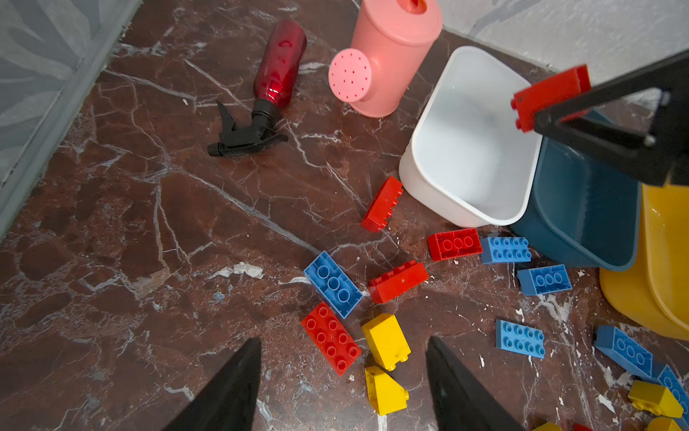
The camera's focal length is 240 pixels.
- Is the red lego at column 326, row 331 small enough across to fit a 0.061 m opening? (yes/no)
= Yes
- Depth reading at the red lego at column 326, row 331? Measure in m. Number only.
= 0.249
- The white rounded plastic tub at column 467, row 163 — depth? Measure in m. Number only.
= 0.375
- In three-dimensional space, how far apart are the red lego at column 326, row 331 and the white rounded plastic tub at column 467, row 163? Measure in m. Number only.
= 0.307
